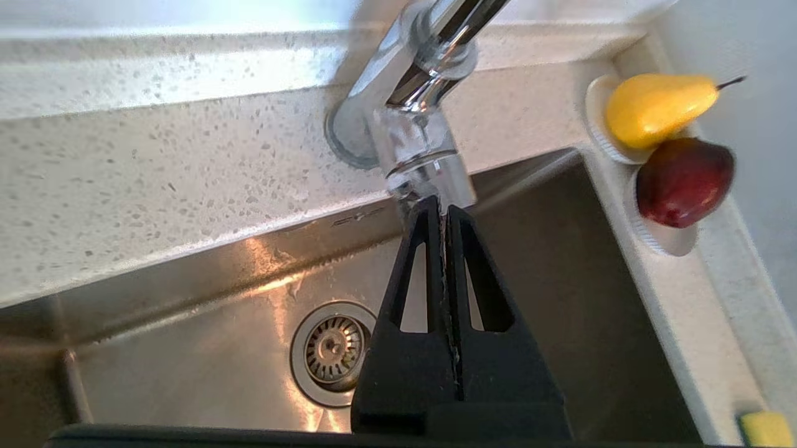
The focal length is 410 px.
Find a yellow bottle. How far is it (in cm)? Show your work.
Location: (657, 101)
Endpoints: (656, 74), (689, 122)
Size in the image = √((689 - 656)² + (122 - 74)²) = 58 px
Physical size ≈ 6.3 cm
Distance from the camera = focal length × physical size / size in the image = 410 × 6.3 / 58 = 44.5 cm
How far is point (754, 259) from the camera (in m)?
0.437
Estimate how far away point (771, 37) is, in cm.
38.6
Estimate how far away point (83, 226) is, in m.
0.219
